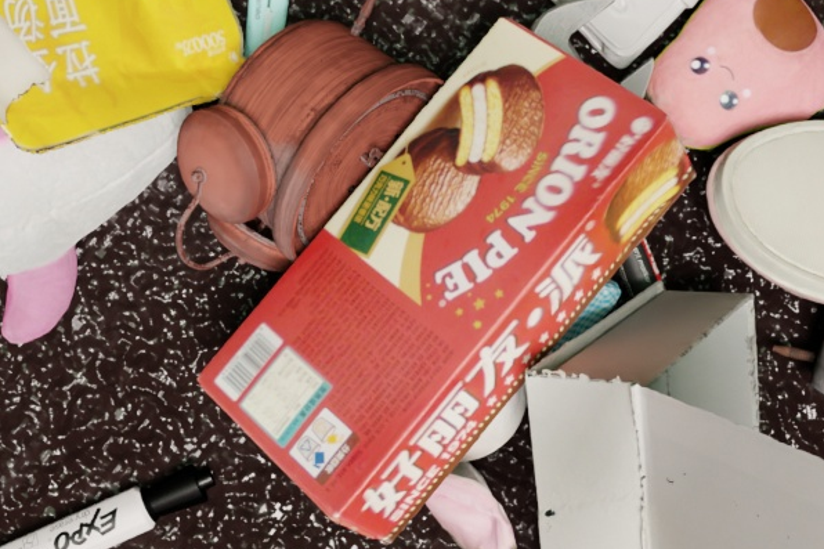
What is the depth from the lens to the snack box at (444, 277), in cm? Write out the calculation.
Opposite edges: (613, 82), (285, 473)
Physical size across the line of sight ≈ 24.5 cm
Apparent size = √((613 - 285)² + (473 - 82)²) = 510 px
Focal length ≈ 1270 px
Depth = focal length · physical size / apparent size = 1270 · 24.5 / 510 = 61.0 cm
